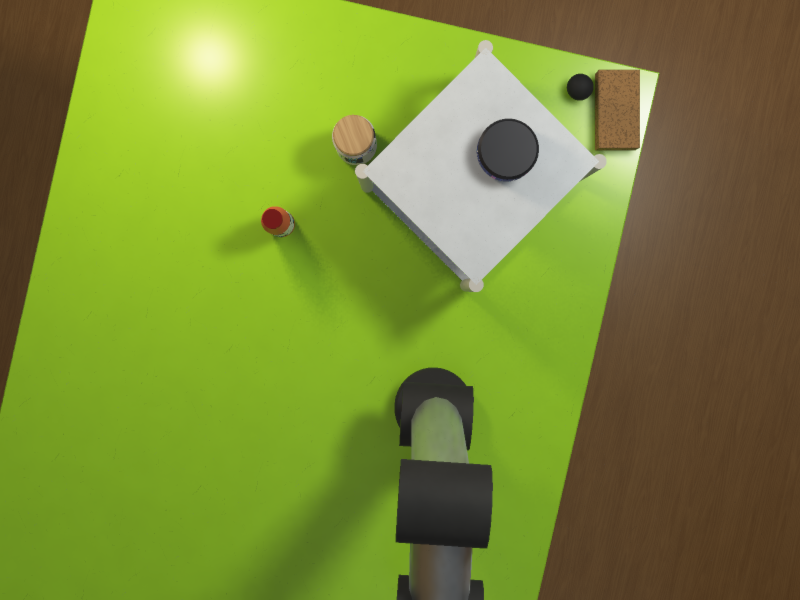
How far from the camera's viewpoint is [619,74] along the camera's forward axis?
1755 mm

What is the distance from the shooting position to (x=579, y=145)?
155.9cm

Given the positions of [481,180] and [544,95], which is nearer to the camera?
[481,180]

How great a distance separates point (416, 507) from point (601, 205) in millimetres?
751

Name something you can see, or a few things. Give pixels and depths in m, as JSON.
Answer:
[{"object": "bottle", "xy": [277, 221], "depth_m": 1.659}, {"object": "can", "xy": [507, 149], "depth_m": 1.524}]

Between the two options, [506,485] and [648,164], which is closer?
[506,485]

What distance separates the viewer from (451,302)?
179.3cm

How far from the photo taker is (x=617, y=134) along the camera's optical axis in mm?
1756

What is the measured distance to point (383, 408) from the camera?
5.890 ft

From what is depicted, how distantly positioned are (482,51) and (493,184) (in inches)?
7.43

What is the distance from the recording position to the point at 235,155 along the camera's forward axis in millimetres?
1791

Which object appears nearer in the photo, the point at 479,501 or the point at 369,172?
the point at 479,501

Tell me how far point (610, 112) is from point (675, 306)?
2.965 feet

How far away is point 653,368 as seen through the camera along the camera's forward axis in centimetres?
254.8

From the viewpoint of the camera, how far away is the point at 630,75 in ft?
5.757

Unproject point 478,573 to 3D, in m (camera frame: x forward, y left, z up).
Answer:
(1.798, -0.128, -0.447)

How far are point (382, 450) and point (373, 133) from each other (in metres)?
0.514

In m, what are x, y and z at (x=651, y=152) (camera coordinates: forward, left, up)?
(2.543, -0.582, 0.341)
